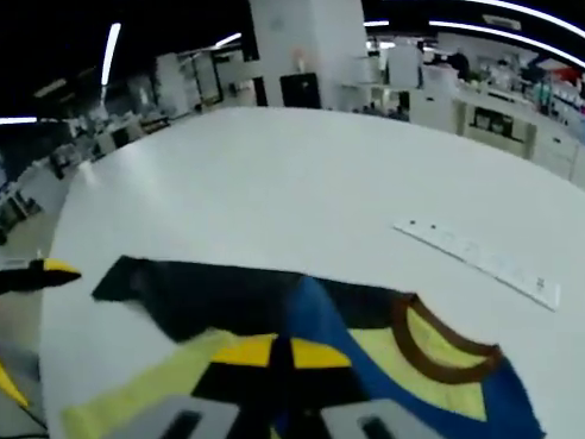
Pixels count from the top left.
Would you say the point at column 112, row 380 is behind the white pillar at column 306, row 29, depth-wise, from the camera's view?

No

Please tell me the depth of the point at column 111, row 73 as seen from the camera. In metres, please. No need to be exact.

3.70 m

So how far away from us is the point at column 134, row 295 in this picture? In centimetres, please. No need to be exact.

30 cm

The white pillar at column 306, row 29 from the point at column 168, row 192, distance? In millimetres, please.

2734 mm

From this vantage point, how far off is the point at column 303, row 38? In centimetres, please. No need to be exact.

232 cm

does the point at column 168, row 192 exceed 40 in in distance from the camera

No

